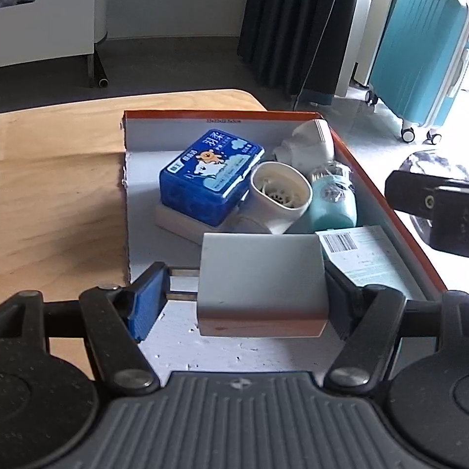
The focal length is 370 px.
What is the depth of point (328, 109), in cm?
136.8
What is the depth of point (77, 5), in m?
0.916
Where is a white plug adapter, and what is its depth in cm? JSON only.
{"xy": [262, 283], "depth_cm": 12.6}
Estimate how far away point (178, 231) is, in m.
0.280
